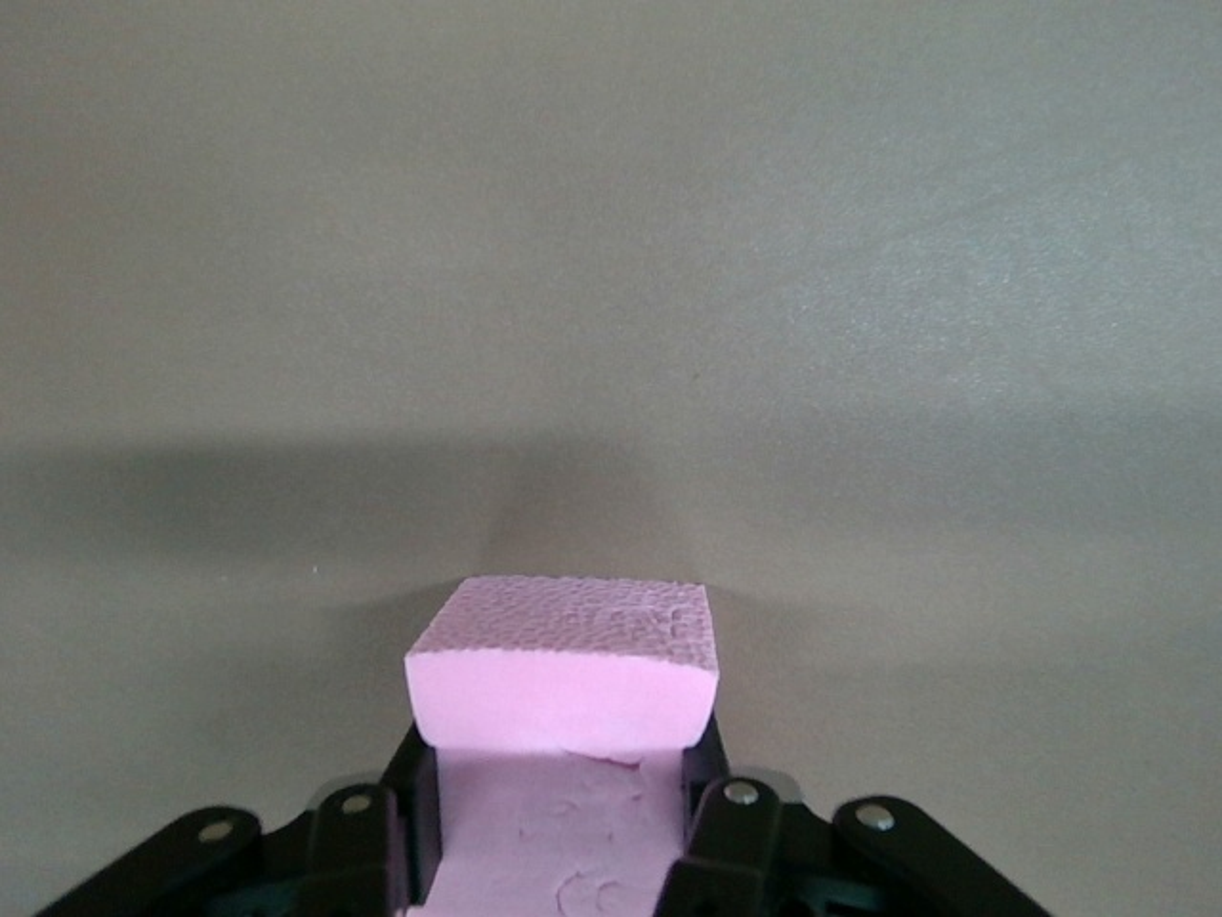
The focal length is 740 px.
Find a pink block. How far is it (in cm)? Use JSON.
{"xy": [531, 663], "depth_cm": 12.9}
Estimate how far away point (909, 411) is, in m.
0.18
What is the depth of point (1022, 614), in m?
0.18
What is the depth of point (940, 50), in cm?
17.3
